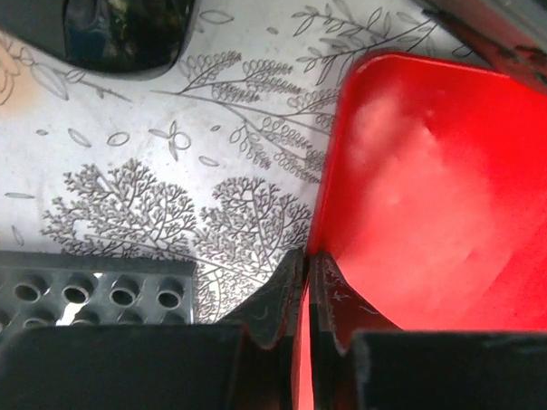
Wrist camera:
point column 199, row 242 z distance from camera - 0.15 meters
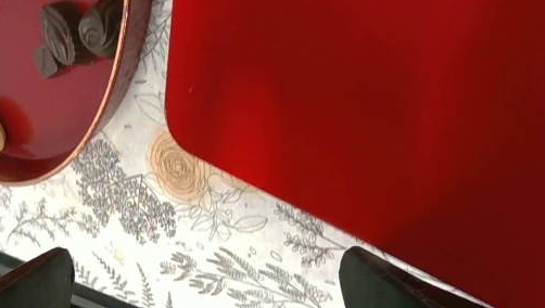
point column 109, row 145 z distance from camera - 0.27 meters
